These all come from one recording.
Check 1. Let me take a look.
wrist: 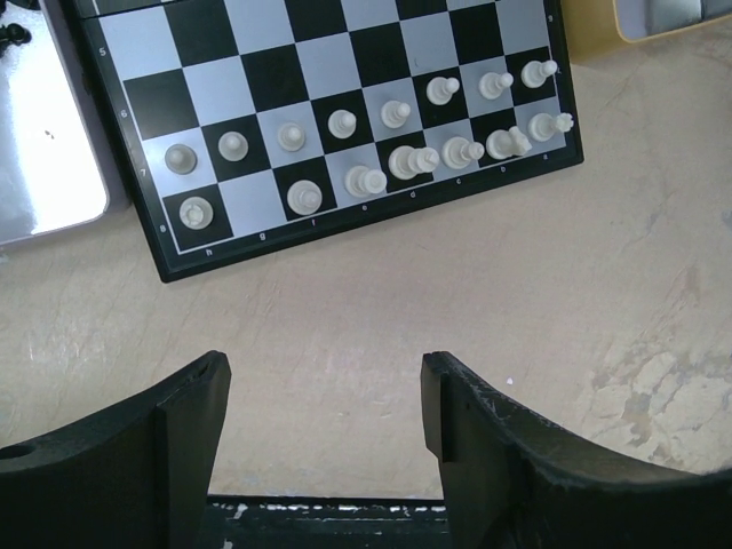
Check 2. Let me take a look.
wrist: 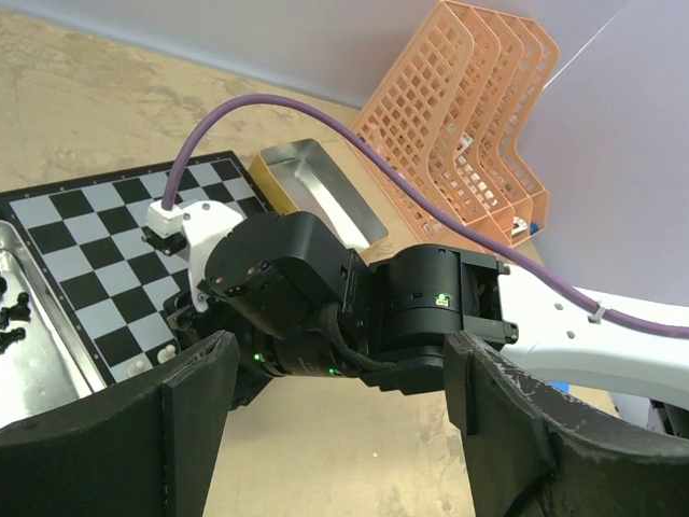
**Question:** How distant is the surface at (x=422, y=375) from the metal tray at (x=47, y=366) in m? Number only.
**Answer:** 0.343

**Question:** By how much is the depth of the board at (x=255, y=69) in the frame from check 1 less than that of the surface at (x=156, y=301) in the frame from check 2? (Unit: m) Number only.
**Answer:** 0.207

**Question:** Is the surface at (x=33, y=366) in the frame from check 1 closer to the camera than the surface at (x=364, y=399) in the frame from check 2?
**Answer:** yes

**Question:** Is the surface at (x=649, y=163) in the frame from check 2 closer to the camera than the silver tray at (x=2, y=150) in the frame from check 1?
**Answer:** no

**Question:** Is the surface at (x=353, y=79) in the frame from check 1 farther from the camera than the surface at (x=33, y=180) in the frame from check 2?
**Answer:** no

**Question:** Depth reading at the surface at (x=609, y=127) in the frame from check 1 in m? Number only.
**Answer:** 0.352

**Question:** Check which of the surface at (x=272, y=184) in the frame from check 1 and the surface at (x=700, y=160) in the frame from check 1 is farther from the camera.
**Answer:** surface at (x=700, y=160) in the frame from check 1

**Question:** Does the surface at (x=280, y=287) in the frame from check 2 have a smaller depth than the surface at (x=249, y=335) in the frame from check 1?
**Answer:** yes

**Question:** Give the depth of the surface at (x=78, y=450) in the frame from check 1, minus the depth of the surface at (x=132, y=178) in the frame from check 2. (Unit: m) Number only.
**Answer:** -0.469

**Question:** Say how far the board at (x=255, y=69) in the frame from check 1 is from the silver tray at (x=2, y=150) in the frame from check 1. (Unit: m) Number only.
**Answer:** 0.143

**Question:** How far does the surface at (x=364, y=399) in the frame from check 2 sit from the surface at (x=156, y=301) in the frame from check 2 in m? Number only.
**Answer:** 0.260

